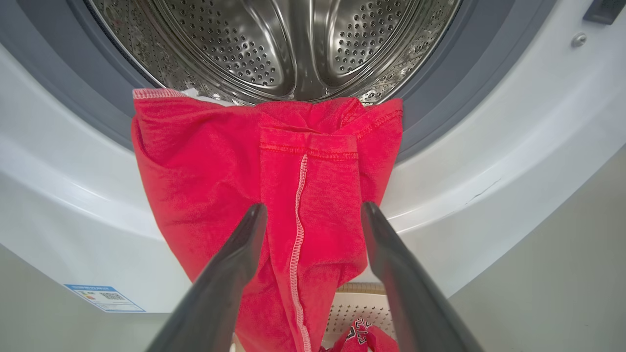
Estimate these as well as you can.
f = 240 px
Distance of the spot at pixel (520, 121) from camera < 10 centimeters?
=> no
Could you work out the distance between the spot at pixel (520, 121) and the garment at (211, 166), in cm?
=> 23.6 centimeters
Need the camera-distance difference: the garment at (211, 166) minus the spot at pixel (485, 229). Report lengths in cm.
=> -4.5 centimeters
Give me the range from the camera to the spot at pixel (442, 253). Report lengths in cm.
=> 26.8 centimeters
